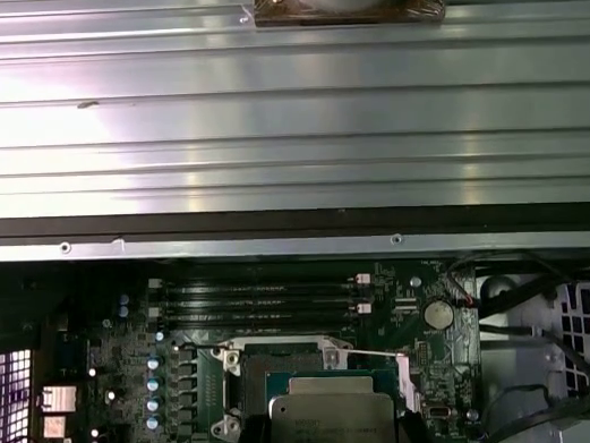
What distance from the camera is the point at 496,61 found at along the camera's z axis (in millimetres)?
381

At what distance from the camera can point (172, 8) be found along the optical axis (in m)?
0.403

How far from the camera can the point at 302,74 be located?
0.388 meters

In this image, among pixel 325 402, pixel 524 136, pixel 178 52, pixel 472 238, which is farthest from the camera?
pixel 178 52

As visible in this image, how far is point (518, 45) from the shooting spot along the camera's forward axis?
38.2 cm

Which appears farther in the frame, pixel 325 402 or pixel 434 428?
pixel 434 428

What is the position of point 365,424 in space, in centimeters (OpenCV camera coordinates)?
(2.4, 6.8, 14.7)

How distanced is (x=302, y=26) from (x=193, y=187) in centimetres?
16.8

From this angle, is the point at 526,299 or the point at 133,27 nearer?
the point at 526,299

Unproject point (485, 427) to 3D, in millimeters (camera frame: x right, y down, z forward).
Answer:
(134, 145, 305)

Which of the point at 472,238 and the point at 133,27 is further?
the point at 133,27

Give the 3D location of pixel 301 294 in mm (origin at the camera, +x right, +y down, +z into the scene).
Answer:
(5, 53, 325)

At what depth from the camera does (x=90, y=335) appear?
328mm

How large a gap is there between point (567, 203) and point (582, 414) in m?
0.134

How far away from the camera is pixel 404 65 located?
38.5cm

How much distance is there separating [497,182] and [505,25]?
0.449 ft

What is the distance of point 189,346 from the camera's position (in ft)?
1.060

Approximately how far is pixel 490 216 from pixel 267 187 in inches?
8.65

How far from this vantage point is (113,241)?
7.35 inches

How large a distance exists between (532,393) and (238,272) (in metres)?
0.236

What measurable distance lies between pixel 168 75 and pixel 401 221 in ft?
0.946

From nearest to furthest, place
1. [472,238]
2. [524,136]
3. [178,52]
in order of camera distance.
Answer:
[472,238], [524,136], [178,52]

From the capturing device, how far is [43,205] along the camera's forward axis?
382 mm
